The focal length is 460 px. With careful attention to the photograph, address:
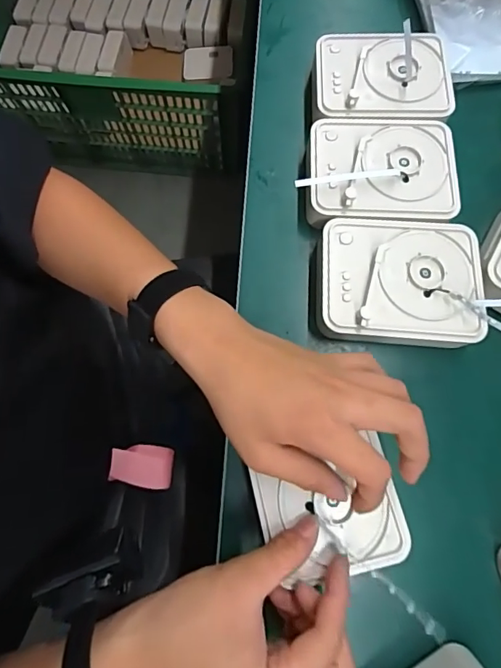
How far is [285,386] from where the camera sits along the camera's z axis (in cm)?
30.9

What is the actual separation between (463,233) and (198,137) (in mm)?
769

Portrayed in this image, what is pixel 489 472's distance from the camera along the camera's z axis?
420mm

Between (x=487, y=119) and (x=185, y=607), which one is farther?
(x=487, y=119)

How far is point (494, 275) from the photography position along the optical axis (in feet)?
1.246

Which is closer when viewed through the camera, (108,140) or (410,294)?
(410,294)

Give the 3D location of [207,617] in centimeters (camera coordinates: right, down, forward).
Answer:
(-2.7, 15.1, 32.2)

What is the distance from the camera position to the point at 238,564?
1.112 feet

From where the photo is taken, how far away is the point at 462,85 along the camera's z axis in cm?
43.7

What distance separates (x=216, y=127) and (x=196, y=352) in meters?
0.775

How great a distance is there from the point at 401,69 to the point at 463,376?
283 millimetres

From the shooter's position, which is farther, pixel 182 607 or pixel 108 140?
pixel 108 140

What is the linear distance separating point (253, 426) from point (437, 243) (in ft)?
0.700

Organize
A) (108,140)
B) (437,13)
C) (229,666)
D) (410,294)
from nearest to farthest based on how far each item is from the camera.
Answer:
1. (229,666)
2. (410,294)
3. (437,13)
4. (108,140)

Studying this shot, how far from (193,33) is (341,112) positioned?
880mm

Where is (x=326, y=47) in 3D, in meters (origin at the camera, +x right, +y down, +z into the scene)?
(0.077, -0.288, 0.405)

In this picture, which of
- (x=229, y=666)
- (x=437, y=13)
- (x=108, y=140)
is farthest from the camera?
(x=108, y=140)

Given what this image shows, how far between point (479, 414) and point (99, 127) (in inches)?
37.44

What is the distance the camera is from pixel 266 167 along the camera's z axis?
437 millimetres

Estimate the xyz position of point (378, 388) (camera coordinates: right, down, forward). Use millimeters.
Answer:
(81, 25, 324)

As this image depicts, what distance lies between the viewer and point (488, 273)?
38.4 centimetres

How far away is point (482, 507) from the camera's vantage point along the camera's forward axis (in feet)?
1.373

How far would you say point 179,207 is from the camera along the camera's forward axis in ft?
3.757
